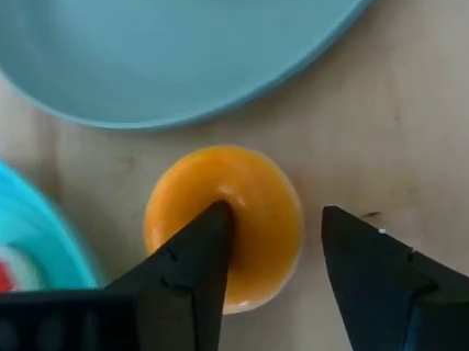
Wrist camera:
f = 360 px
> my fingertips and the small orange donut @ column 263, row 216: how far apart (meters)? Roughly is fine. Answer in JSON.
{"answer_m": 0.01}
